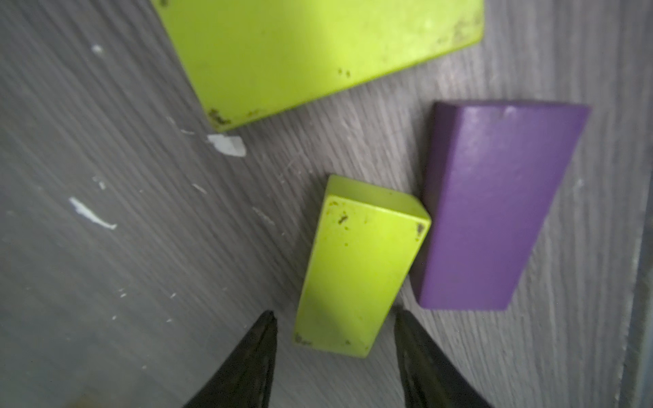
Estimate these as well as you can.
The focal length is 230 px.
The lime green painted block near (375, 221) has a width of 3.0 cm.
The lime green painted block near (375, 221) lies at roughly 6.3 cm from the camera.
In real life, the lime green painted block near (375, 221) is about 6.1 cm long.
